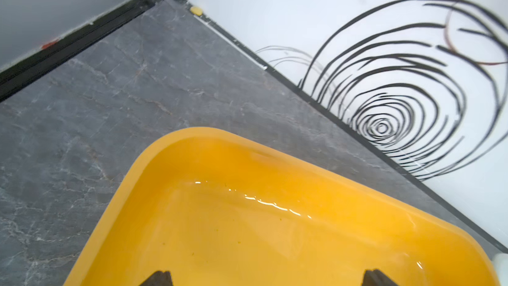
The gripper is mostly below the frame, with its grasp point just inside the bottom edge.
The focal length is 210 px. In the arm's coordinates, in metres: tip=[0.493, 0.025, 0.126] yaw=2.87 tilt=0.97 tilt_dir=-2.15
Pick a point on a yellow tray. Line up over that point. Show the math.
Yellow tray: pixel (266, 233)
Spot straight below the gripper: (217, 271)
Offset right in the image ≈ 0.045 m
Offset up in the image ≈ 0.032 m
Image right, in the arm's axes = (cos(yaw), sin(yaw)) = (cos(2.87), sin(2.87)) = (-0.963, 0.268)
Image up, in the arm's axes = (-sin(yaw), cos(yaw)) = (-0.268, -0.963)
Move = offset right × image right + offset up × image up = 0.045 × (-0.963, 0.268) + 0.032 × (-0.268, -0.963) = (-0.052, -0.019) m
New position = tip + move = (0.493, 0.025) + (-0.052, -0.019) = (0.441, 0.006) m
Distance to move = √((-0.052)² + (-0.019)²) = 0.055 m
Already lined up (within 0.02 m)? 0.055 ≥ 0.02, so no
